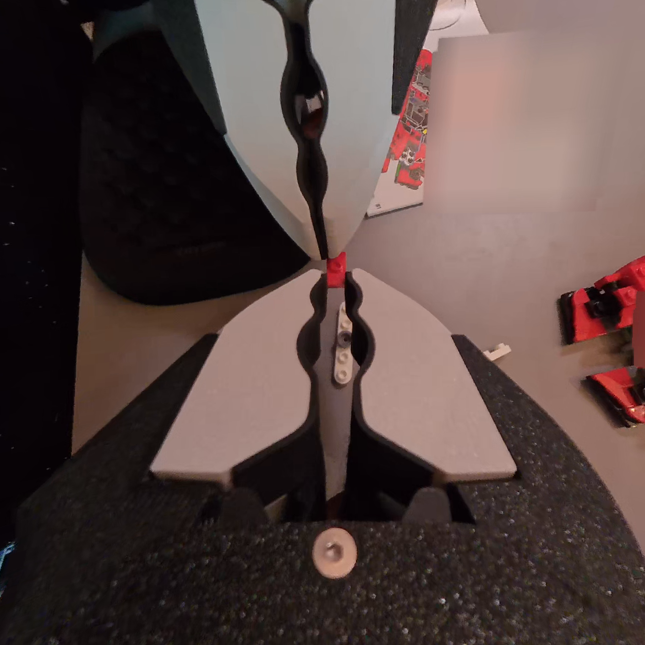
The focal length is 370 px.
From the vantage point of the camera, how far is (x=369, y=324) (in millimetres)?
97

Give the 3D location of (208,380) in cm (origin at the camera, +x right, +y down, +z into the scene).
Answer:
(-2.5, 1.2, 8.3)

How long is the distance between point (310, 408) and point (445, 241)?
0.477 ft

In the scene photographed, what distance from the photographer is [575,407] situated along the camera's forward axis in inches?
6.36

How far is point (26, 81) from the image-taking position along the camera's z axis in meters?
0.178

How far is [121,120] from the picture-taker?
200mm

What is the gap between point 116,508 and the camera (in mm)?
63

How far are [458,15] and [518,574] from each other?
0.319m

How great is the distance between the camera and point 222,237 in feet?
0.577

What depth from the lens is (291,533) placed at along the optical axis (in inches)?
2.14

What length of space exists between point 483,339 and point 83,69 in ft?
0.906

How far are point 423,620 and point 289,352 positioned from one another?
56mm

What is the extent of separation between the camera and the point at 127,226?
18.0 cm

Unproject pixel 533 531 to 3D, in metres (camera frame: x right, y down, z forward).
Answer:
(0.032, 0.031, 0.056)

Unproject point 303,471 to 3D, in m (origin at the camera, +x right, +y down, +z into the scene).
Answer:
(-0.004, 0.030, 0.079)

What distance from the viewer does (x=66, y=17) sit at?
0.212 m

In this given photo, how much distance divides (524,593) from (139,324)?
18.1cm
